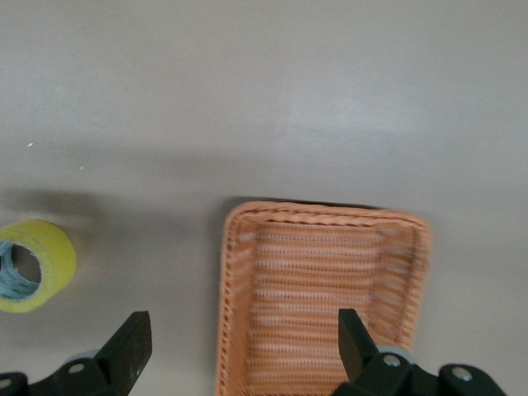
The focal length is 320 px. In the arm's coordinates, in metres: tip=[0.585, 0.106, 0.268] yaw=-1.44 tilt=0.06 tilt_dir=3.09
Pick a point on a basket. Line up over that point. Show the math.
Basket: at (322, 297)
Going straight down, the gripper lands at: (256, 218)
Gap right in the image ~ 0.087 m
Gap up in the image ~ -0.126 m
Image right, in the arm's axes = (cos(yaw), sin(yaw)) = (cos(-1.44), sin(-1.44)) = (0.130, -0.991)
Image up, in the arm's axes = (-sin(yaw), cos(yaw)) = (0.991, 0.130)
Move = gap right * image right + gap up * image up = 0.087 * (0.130, -0.991) + (-0.126) * (0.991, 0.130) = (-0.114, -0.103) m
New position = tip + move = (0.585, 0.106) + (-0.114, -0.103) = (0.471, 0.003) m
Distance to move = sqrt((-0.114)**2 + (-0.103)**2) = 0.154 m
Already lined up (within 0.02 m)? 0.154 >= 0.02, so no
